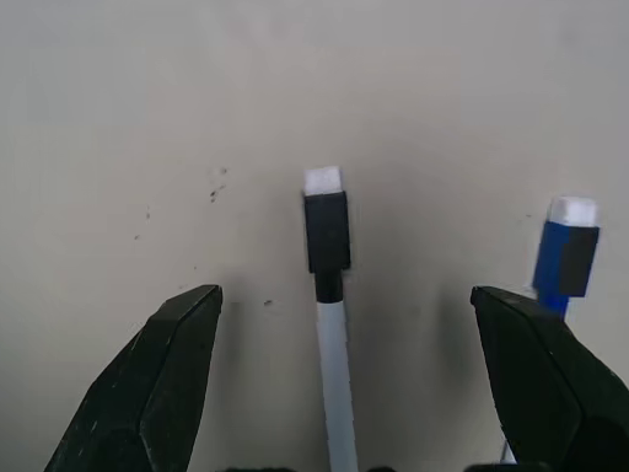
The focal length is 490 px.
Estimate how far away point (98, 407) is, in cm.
7.7
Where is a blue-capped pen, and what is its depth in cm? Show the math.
Pixel: (560, 256)
Endpoints: (540, 250), (591, 262)
Span in the image = √((591 − 540)² + (262 − 250)²) = 52 px
Physical span ≈ 1.6 cm
Distance from the camera = focal length × physical span / span in the image = 490 × 1.6 / 52 = 15.1 cm
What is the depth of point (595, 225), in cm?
15.8
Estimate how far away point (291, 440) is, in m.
0.169
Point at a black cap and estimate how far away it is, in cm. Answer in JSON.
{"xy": [329, 296], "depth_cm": 15.5}
